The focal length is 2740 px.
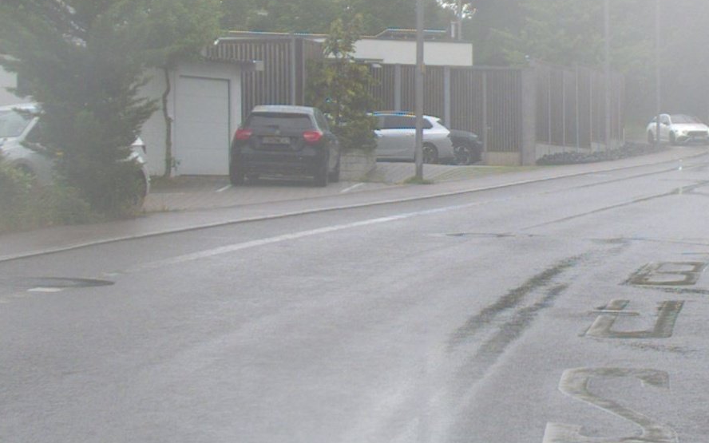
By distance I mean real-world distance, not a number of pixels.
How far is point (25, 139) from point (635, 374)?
17.4 meters

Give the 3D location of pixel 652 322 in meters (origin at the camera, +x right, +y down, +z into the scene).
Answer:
(2.11, 0.71, 19.27)

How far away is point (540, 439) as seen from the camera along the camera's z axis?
40.9ft

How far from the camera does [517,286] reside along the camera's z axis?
2305 centimetres

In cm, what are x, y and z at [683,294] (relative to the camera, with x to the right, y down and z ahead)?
(262, 58, 2177)

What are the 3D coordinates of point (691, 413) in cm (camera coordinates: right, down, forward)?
(166, 94, 1350)

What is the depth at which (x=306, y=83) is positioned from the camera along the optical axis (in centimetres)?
6248

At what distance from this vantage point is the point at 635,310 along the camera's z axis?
20.5m

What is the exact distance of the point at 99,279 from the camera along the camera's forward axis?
23213 millimetres

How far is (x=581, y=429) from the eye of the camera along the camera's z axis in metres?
12.9

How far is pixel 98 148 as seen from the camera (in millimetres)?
34664

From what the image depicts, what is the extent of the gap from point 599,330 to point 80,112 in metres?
16.8

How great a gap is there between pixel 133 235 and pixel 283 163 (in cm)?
1993

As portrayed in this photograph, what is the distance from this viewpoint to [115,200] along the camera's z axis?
34.3m

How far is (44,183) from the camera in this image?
32579 millimetres
